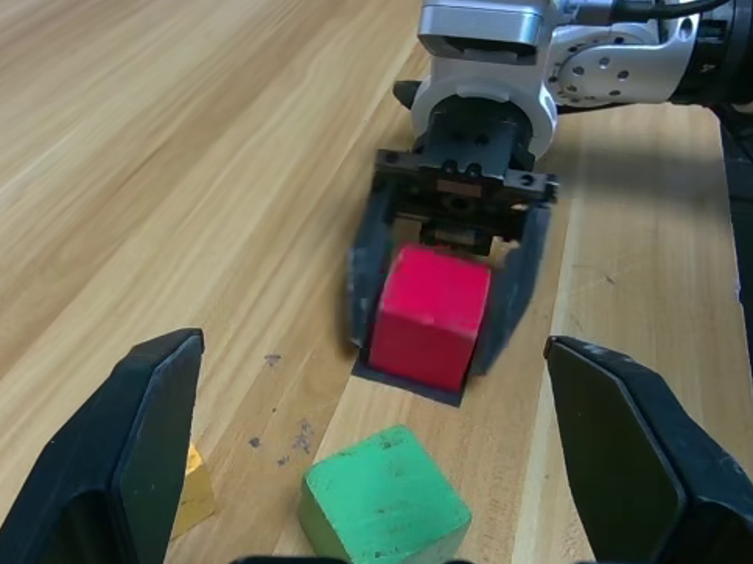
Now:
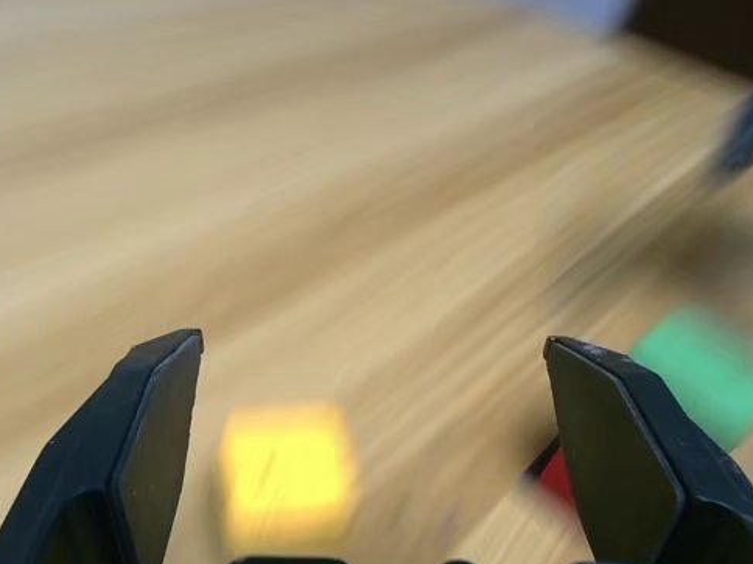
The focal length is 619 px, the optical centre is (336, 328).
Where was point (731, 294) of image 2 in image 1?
hidden
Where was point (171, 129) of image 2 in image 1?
out of view
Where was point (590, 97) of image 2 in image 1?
out of view
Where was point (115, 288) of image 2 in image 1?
out of view
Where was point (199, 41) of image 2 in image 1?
out of view
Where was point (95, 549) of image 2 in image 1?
on the gripper
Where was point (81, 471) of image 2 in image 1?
on the gripper
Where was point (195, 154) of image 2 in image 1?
out of view
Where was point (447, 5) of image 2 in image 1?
out of view
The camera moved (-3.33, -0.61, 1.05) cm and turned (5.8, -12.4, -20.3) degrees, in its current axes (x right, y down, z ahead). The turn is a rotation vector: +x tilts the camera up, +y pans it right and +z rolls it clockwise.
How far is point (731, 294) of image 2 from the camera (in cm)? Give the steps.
Same point in image 1: hidden, so can't triangulate
Depth ≈ 36.5 cm
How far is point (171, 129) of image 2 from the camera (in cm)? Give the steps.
Same point in image 1: out of view, so can't triangulate
Depth ≈ 42.0 cm
